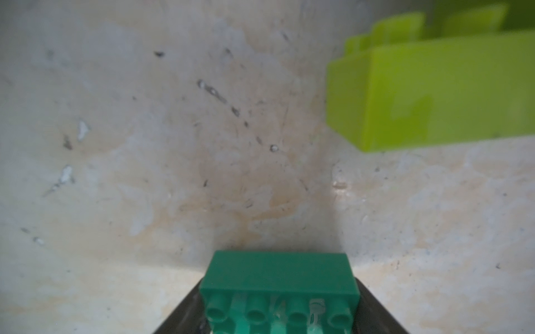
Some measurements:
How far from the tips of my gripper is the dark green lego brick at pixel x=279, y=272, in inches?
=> Close to 0.9 inches.
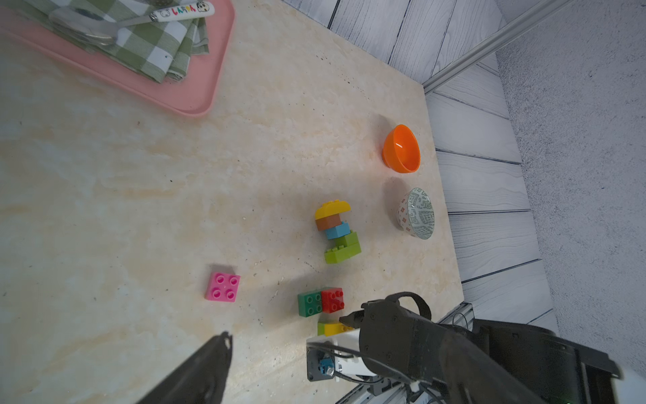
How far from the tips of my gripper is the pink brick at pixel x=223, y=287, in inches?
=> Close to 9.1 inches.
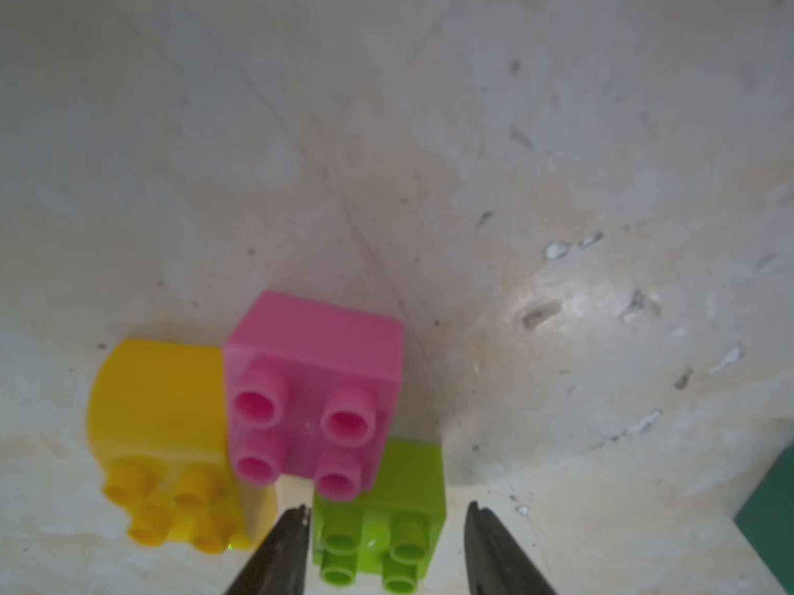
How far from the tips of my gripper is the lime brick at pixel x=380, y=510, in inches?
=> Close to 0.8 inches.
